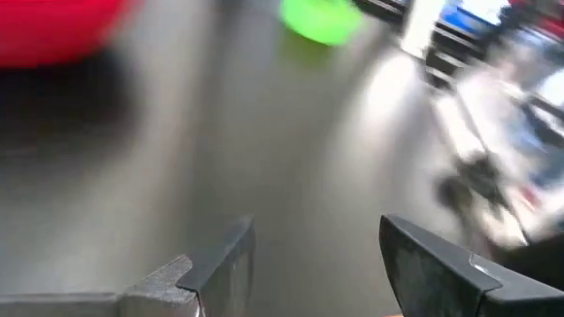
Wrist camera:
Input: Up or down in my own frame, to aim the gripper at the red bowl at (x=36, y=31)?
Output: up
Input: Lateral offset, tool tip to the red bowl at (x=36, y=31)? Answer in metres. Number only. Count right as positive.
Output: -0.190
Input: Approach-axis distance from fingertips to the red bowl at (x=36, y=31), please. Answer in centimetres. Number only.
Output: 14.6
